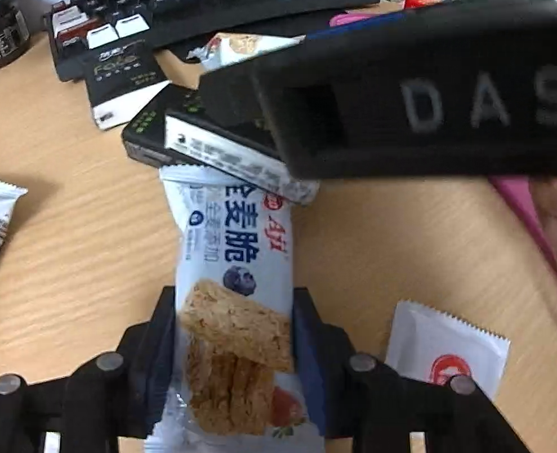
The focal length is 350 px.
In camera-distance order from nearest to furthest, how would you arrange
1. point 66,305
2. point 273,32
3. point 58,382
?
point 58,382 → point 66,305 → point 273,32

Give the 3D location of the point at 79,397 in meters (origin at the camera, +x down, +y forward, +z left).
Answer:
(0.038, 0.059, 0.042)

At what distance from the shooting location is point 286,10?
25.0 cm

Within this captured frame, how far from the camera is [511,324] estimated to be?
136 millimetres

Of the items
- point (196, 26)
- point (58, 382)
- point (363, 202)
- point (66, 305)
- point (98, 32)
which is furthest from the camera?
point (196, 26)

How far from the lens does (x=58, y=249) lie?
0.135 m

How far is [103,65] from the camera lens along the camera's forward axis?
178 mm

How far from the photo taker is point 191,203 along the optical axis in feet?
0.386

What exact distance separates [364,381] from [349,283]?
7.0 cm

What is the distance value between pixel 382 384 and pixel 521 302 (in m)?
0.123

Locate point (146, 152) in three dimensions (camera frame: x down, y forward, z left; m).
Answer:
(-0.035, 0.153, 0.062)

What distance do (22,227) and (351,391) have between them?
0.534ft

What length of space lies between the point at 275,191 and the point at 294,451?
88 mm

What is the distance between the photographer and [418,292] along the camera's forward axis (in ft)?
0.466

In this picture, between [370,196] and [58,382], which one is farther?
[370,196]

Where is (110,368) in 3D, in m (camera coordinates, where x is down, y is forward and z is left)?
(0.035, 0.071, 0.039)

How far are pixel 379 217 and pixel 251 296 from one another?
0.083 m

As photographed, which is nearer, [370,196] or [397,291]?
[397,291]

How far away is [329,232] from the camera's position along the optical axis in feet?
0.505

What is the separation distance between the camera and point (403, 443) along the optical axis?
0.055 m

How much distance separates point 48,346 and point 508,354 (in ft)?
0.668

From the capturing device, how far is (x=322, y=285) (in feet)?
0.462
